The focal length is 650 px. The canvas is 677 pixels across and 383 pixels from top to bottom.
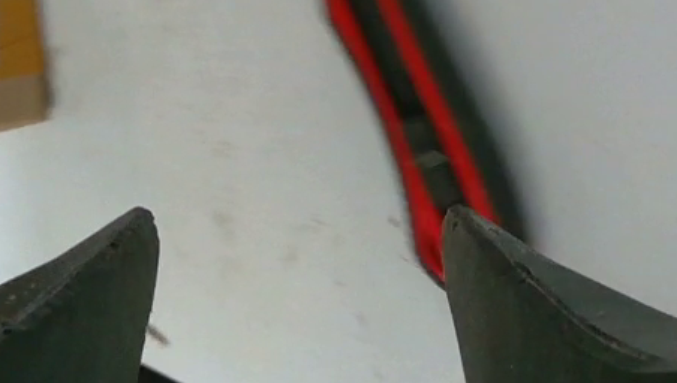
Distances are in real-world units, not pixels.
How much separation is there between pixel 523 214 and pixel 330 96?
85mm

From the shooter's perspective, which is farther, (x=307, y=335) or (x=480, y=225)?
(x=307, y=335)

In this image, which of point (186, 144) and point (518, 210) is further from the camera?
point (186, 144)

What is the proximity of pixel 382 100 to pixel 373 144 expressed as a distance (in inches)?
1.15

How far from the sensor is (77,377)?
0.10 meters

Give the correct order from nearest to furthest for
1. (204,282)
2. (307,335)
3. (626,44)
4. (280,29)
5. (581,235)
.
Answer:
(626,44)
(581,235)
(280,29)
(307,335)
(204,282)

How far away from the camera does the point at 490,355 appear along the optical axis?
115 mm

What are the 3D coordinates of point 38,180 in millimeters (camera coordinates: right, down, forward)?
(-181, -7, 377)

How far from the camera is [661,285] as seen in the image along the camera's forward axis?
0.692 feet

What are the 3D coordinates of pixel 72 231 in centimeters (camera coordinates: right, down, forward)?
(-15.7, 2.3, 37.2)

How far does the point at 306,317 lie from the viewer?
0.970 ft

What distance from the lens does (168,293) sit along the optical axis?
34.3 centimetres

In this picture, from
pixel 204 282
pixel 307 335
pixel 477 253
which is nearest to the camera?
pixel 477 253

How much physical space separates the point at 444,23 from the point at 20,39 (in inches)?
9.04

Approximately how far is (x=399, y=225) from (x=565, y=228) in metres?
0.06

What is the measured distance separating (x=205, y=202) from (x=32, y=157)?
0.457ft

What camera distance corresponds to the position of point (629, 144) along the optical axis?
0.665 feet

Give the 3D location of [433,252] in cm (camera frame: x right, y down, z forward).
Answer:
(3.3, 2.1, 23.0)

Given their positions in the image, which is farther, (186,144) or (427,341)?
(186,144)

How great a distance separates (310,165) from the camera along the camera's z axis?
0.880 feet

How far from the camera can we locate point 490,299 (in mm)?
115

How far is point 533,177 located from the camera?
0.22 m
